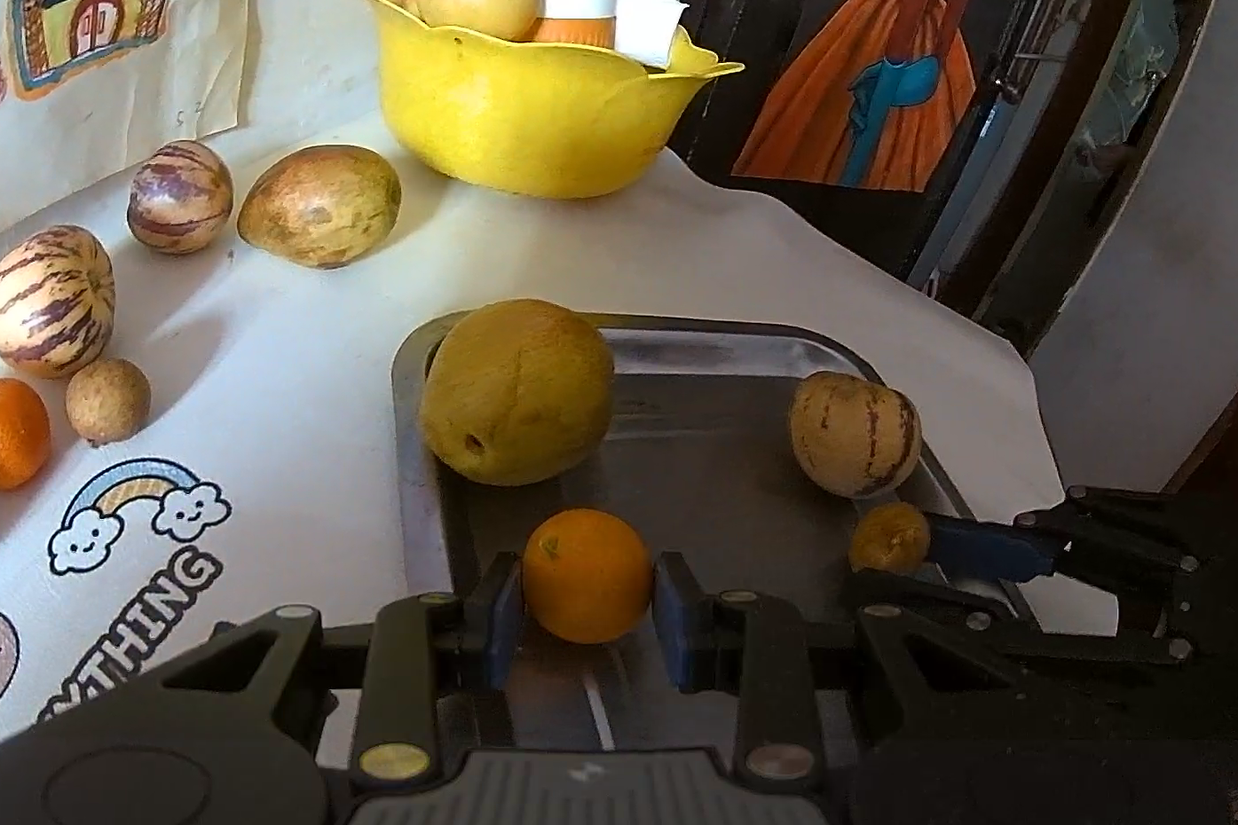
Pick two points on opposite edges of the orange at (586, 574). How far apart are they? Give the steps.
Real size: about 3.3 cm
Edges: (586, 508), (586, 645)
Apparent size = 645 - 508 = 137 px
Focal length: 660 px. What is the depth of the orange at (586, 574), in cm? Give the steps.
Depth = focal length * real size / apparent size = 660 * 3.3 / 137 = 15.9 cm
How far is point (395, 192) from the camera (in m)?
0.252
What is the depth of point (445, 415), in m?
0.174
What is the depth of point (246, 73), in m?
0.278
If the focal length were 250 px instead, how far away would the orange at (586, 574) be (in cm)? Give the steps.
Depth = focal length * real size / apparent size = 250 * 3.3 / 137 = 6.0 cm
